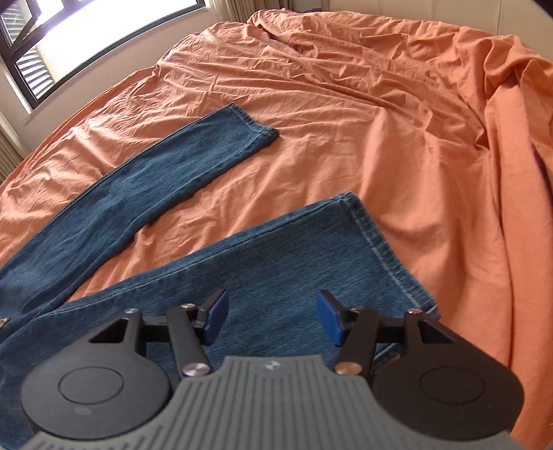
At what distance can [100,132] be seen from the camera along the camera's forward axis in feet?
1.775

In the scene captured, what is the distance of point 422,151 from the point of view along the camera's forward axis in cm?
30.7

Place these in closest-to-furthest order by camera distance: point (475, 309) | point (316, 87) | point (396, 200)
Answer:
1. point (475, 309)
2. point (396, 200)
3. point (316, 87)

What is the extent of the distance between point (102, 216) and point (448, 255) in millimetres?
486

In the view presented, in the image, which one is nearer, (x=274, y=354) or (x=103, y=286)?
(x=274, y=354)

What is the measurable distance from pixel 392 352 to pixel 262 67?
0.619 m

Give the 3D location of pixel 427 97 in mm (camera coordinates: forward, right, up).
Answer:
(356, 273, 246)

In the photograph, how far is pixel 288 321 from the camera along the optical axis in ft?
0.698

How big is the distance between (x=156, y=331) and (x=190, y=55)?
87.9 cm

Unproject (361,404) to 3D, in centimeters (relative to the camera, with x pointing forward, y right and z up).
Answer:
(4.3, 1.8, -3.6)

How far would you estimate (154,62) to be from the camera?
4.091ft

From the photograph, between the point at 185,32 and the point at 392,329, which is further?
the point at 185,32

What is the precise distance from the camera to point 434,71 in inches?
14.68

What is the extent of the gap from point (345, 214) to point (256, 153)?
181 mm

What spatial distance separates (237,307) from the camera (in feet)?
0.758

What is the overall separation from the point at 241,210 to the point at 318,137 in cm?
15.9

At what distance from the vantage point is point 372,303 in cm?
19.8

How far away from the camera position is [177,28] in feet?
3.877

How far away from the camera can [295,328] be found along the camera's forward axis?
20.8 cm

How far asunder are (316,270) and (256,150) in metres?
0.214

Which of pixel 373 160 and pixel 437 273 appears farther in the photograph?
pixel 373 160

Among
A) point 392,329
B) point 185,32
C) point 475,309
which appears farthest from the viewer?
point 185,32

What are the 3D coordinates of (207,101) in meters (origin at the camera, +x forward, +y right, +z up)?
(0.477, -0.144, 0.277)
